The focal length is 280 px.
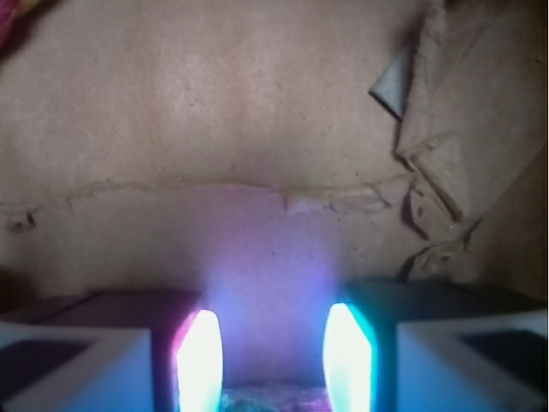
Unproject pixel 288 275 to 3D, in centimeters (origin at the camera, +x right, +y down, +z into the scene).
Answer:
(0.6, 1.4, 6.0)

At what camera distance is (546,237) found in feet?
0.203

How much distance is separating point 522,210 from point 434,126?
3.1 cm

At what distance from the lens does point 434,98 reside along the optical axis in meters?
0.054

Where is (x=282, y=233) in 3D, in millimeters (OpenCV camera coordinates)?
(4, 5, 59)

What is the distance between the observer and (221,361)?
6.3 centimetres

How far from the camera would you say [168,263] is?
0.189 ft

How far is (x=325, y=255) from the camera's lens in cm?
6.0

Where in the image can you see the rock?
[274,399]

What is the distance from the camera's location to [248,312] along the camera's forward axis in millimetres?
61

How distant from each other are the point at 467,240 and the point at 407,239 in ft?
0.048

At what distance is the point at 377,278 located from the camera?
0.062 m

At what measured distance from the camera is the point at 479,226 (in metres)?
0.060

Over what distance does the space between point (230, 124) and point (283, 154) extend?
1.2cm

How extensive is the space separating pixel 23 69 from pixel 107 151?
23mm
